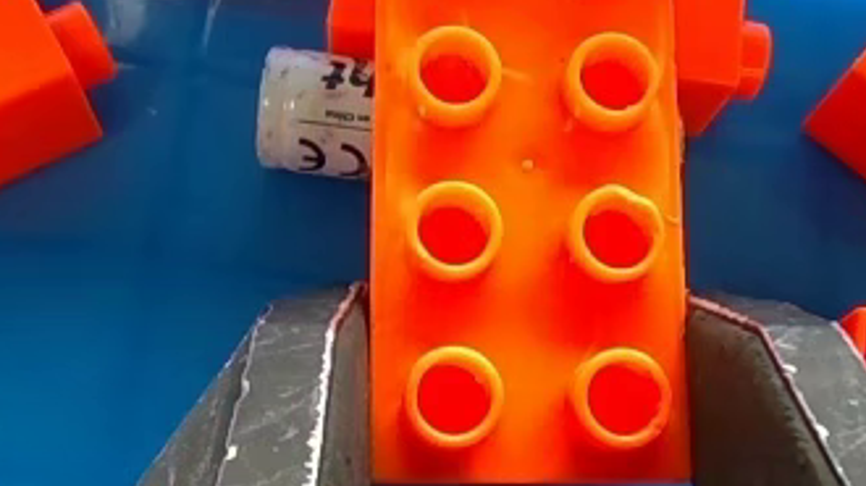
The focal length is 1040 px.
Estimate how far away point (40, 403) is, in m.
0.11
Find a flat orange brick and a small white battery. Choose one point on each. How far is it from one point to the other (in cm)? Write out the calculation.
Flat orange brick: pixel (526, 172), depth ≈ 9.6 cm
Small white battery: pixel (308, 116), depth ≈ 11.4 cm
Difference in the image plane ≈ 2.4 cm
Depth difference = 11.4 − 9.6 = 1.8 cm
Total distance = √(difference in the image plane² + depth difference²) = √(2.4² + 1.8²) = 3.0 cm
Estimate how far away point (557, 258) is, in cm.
9.5
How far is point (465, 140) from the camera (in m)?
0.10
